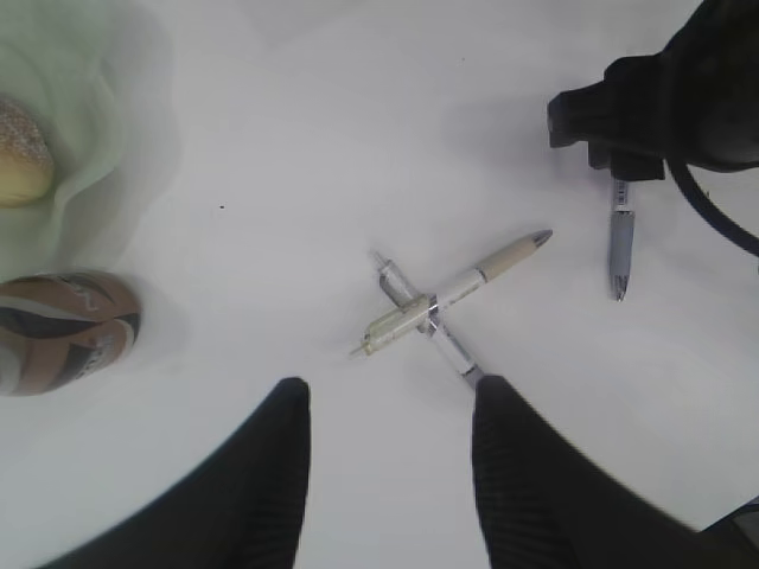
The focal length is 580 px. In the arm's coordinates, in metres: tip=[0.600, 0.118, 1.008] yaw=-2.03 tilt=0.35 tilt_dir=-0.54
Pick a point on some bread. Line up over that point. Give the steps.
Bread: at (27, 168)
Going straight down, the gripper lands at: (374, 309)
Error right in the image ~ -0.185 m
Error up in the image ~ 0.078 m
Image right, in the arm's axes = (cos(yaw), sin(yaw)) = (cos(-2.03), sin(-2.03)) = (-0.443, -0.896)
Image up, in the arm's axes = (-sin(yaw), cos(yaw)) = (0.896, -0.443)
Move = error right * image right + error up * image up = -0.185 * (-0.443, -0.896) + 0.078 * (0.896, -0.443) = (0.152, 0.131) m
New position = tip + move = (0.600, 0.118) + (0.152, 0.131) = (0.752, 0.249) m
Length of the move = sqrt(0.152**2 + 0.131**2) = 0.201 m
Lined up before the move (within 0.02 m)? 0.201 >= 0.02, so no
